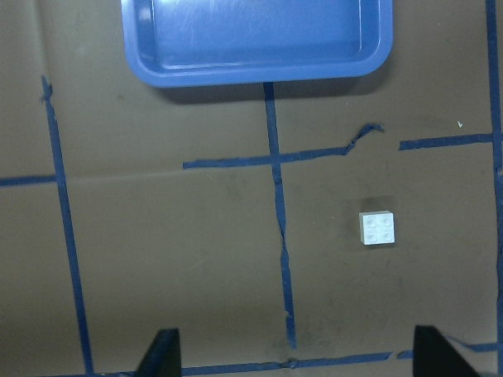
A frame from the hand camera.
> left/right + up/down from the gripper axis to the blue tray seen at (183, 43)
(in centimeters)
Left: 10.1 cm, up: 19.4 cm.
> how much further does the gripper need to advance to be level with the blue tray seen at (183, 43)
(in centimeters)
Roughly 27.2 cm.
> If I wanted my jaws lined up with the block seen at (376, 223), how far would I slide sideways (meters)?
Right: 0.103 m.
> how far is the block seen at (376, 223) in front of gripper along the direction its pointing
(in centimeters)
Roughly 24.7 cm.
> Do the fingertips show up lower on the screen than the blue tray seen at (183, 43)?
Yes.
